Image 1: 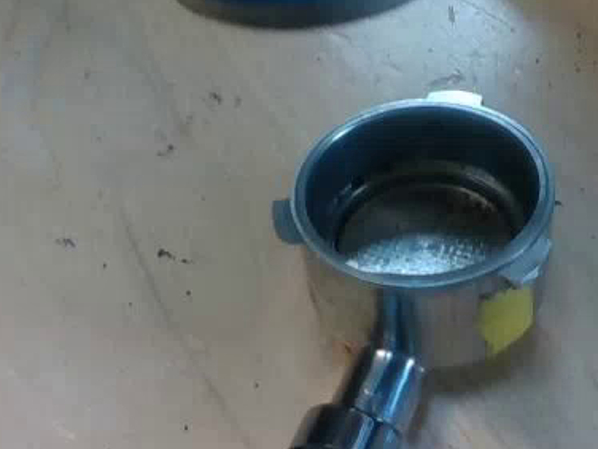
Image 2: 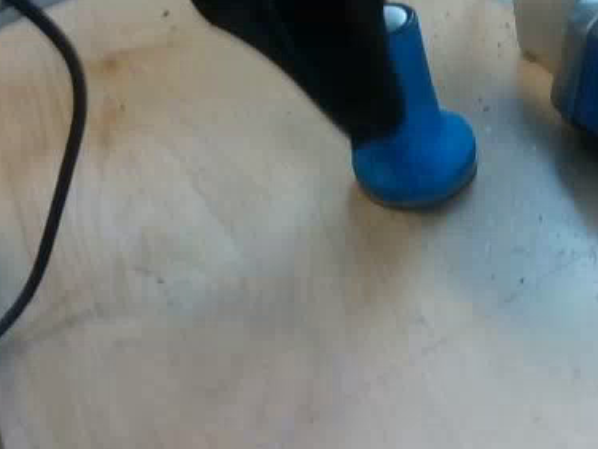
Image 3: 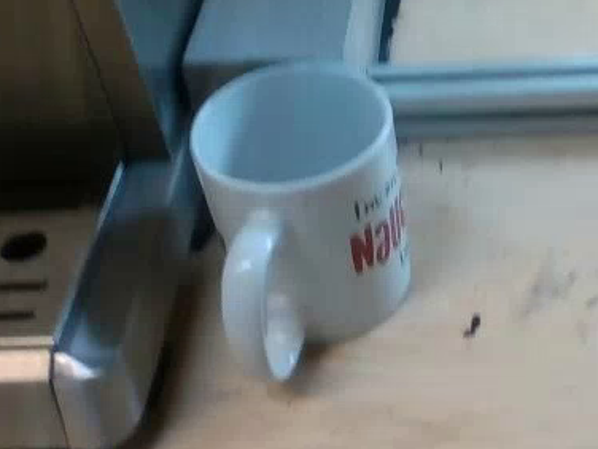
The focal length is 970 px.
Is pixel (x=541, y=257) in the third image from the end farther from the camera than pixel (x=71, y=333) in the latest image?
Nope

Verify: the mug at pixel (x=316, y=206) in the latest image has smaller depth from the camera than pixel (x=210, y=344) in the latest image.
Yep

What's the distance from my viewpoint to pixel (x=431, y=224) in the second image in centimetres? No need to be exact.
Approx. 38 cm

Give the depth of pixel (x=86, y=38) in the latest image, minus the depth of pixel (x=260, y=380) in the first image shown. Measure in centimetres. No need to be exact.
18 cm

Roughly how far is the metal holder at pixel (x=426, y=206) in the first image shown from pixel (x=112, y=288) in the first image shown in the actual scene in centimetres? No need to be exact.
Approx. 9 cm

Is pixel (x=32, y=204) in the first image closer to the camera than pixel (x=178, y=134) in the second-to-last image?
Yep

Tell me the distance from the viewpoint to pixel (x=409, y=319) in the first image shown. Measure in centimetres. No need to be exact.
Approx. 20 cm

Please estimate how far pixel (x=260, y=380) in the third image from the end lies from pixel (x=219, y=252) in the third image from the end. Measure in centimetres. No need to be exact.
Approx. 4 cm

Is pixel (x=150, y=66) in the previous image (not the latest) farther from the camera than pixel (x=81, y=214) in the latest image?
Yep

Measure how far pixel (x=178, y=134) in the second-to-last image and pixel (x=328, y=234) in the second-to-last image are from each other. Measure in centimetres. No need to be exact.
Approx. 12 cm

